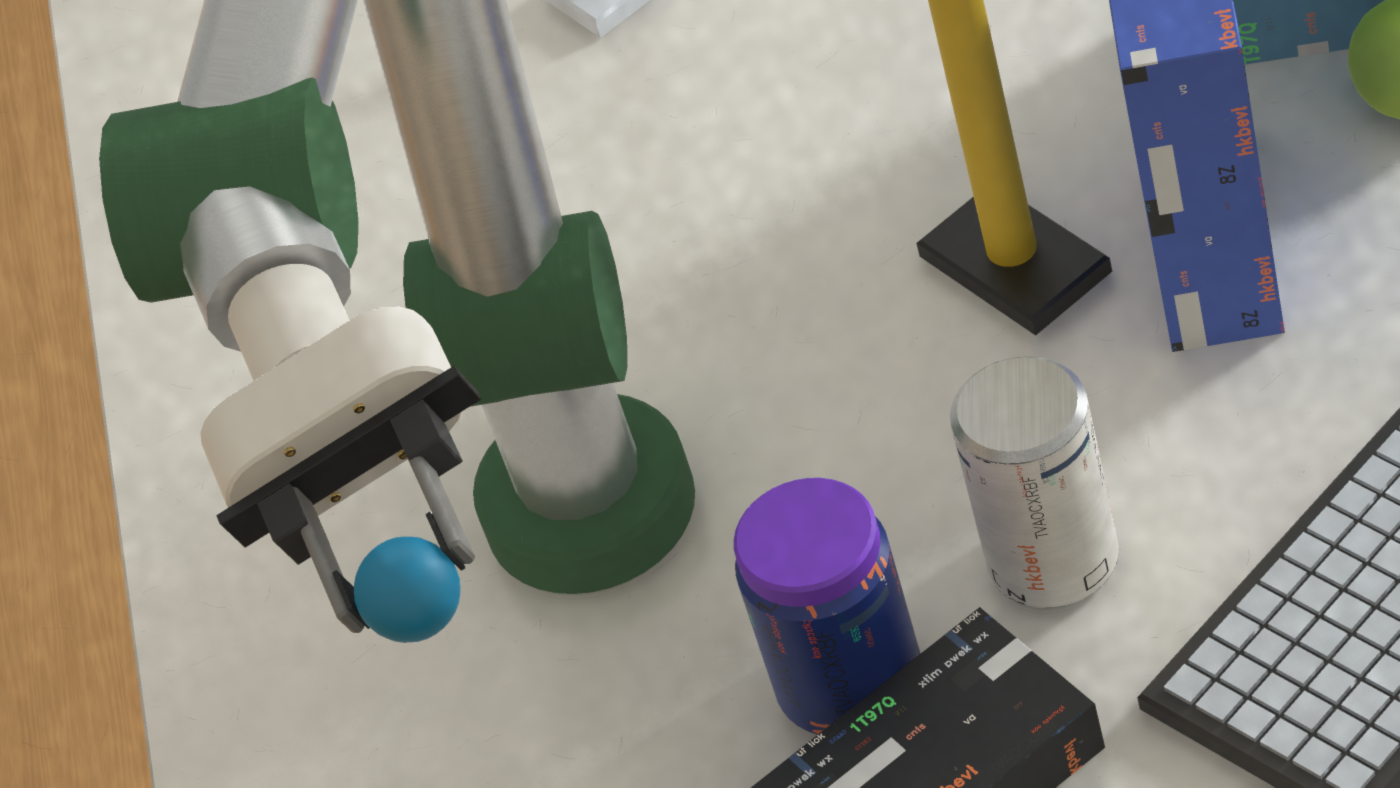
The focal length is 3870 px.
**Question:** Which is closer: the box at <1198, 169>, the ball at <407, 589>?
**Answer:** ball

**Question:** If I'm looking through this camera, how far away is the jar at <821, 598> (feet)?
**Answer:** 5.9

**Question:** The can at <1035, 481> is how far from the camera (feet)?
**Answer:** 6.0

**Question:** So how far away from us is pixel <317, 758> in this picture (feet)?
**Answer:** 6.4

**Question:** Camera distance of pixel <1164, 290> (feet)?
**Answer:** 6.4

